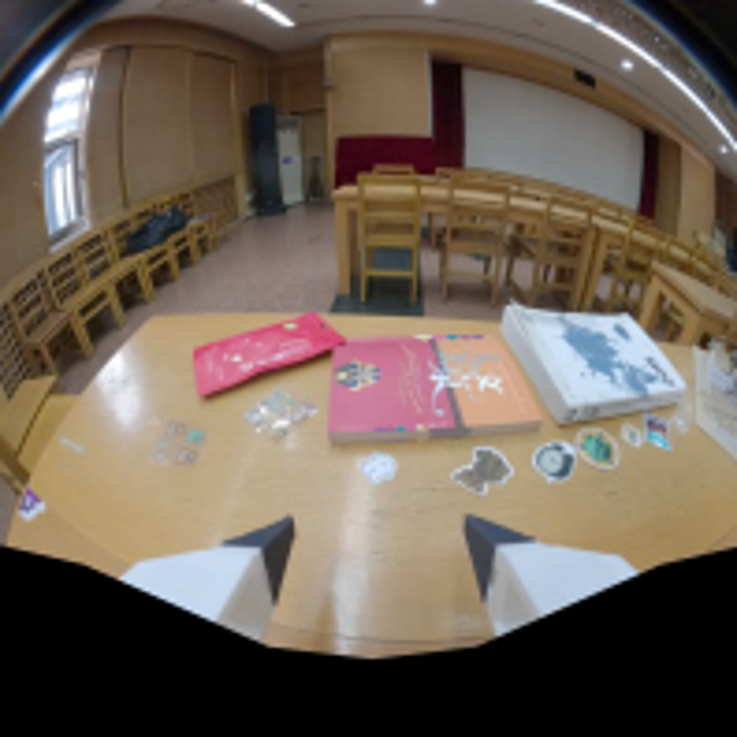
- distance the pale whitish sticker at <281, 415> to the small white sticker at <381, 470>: 0.131 m
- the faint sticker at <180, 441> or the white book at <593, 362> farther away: the white book
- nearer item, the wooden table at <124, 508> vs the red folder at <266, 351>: the wooden table
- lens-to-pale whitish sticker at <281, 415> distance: 0.350 m
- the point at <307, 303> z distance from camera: 2.185 m
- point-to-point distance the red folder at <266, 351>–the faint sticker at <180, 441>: 0.168 m
